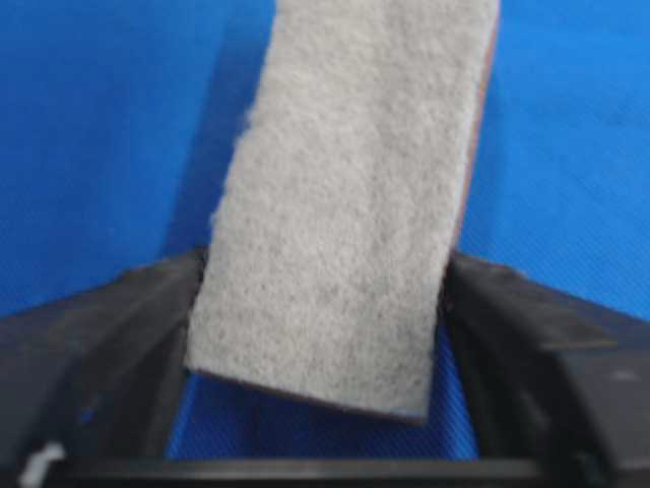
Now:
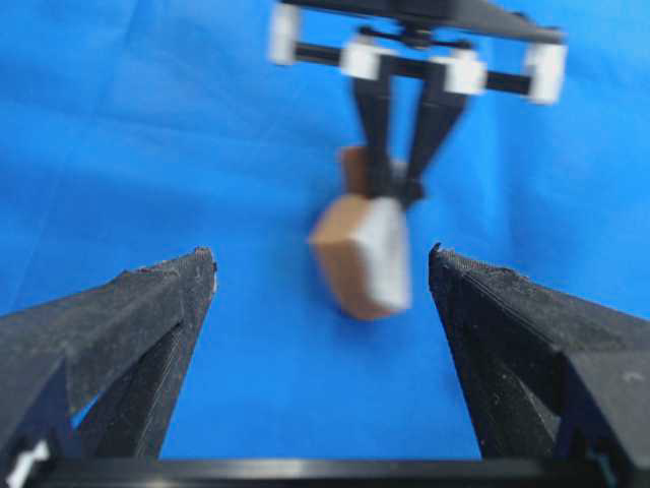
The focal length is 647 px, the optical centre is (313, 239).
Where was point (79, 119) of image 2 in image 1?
out of view
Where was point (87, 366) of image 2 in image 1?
on the gripper
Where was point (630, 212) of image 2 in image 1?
out of view
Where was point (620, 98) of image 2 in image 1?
out of view
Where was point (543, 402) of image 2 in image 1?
on the gripper
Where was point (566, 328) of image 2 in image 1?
on the gripper
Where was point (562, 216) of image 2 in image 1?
out of view
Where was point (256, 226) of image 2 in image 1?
out of view
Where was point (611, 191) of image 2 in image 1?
out of view
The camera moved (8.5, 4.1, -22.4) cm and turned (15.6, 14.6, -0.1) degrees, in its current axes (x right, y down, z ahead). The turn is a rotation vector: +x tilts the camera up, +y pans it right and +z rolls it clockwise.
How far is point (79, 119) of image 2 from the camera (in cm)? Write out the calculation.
In image 1: out of view, so can't triangulate
Estimated depth ≈ 41.1 cm
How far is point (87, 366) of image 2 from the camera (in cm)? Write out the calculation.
In image 1: it moves with the camera, so can't triangulate
Estimated depth ≈ 9.7 cm
